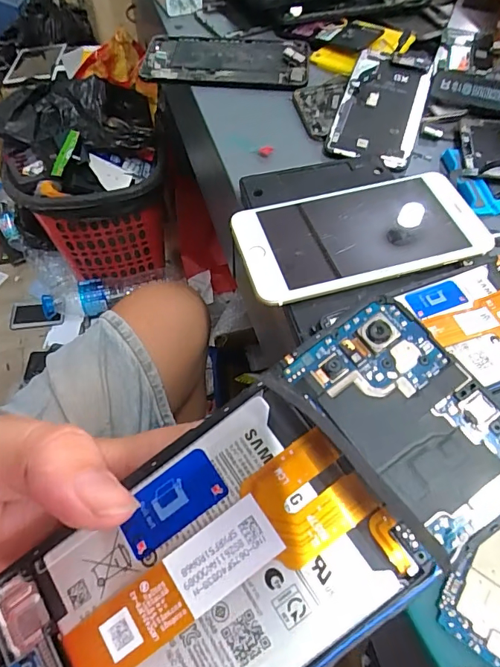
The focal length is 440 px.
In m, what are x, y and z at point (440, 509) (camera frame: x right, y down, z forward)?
(0.053, 0.048, 0.122)

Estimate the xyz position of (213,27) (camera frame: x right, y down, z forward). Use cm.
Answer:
(-3.7, -31.0, 44.8)

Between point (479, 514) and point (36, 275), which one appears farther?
point (36, 275)

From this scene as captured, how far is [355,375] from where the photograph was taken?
138 mm

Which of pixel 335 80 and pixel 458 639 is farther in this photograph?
pixel 335 80

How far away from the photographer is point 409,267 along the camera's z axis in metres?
0.268

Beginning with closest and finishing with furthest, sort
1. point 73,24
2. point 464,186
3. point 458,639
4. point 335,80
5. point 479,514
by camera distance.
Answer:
point 479,514
point 458,639
point 464,186
point 335,80
point 73,24

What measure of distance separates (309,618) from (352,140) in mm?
332

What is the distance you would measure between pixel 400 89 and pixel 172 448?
0.376m

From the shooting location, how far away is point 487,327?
9.54 inches

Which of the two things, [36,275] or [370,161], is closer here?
[370,161]

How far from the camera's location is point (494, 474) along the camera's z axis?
0.123m

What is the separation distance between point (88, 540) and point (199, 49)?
44.6 cm

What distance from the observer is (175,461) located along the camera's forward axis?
0.139m

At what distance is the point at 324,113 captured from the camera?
14.89 inches

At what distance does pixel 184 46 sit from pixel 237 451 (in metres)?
0.438

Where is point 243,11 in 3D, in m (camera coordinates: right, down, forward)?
(-0.006, -0.325, 0.447)

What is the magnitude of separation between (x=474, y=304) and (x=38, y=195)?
2.715 ft

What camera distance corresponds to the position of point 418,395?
132 millimetres

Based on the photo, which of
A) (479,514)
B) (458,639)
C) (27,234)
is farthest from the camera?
(27,234)

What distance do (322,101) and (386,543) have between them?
1.219 feet

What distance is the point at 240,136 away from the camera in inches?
14.65

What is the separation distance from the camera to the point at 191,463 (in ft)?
0.450
